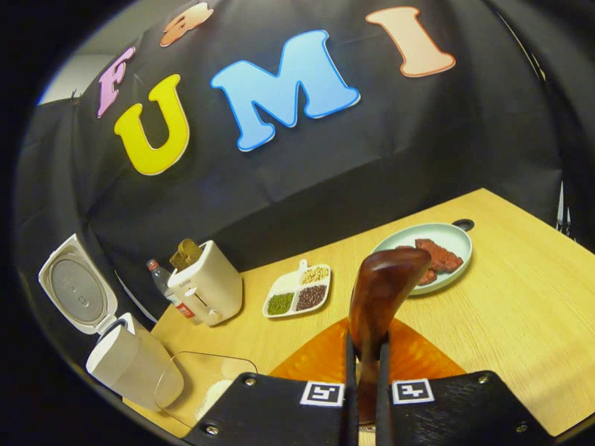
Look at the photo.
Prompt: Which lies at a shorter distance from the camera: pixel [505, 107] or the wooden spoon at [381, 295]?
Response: the wooden spoon at [381, 295]

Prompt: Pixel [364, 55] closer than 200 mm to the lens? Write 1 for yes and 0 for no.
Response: 0

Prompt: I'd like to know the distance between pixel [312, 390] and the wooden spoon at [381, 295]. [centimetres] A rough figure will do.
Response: 5 cm

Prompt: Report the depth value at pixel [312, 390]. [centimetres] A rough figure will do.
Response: 7 cm

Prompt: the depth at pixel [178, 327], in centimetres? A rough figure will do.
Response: 62 cm

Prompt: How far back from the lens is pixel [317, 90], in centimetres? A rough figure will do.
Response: 50 cm

